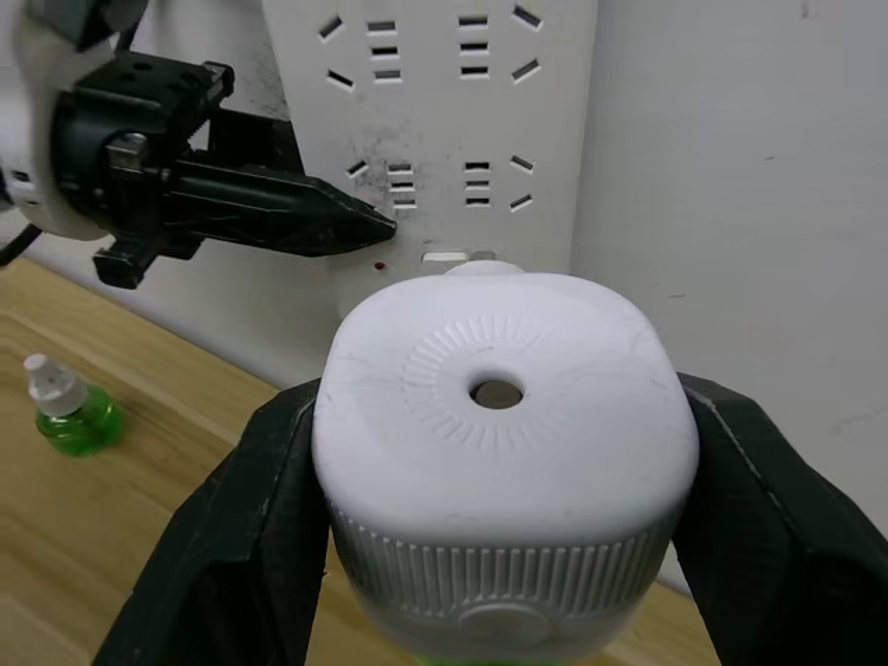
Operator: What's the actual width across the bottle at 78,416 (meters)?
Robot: Best guess: 0.040 m.
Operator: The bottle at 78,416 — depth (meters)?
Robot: About 0.337 m from the camera.
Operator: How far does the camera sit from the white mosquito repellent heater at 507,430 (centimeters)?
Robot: 7.3 cm from the camera.
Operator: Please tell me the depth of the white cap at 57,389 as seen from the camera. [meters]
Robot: Close to 0.317 m.
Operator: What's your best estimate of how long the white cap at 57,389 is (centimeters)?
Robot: About 4.1 cm.
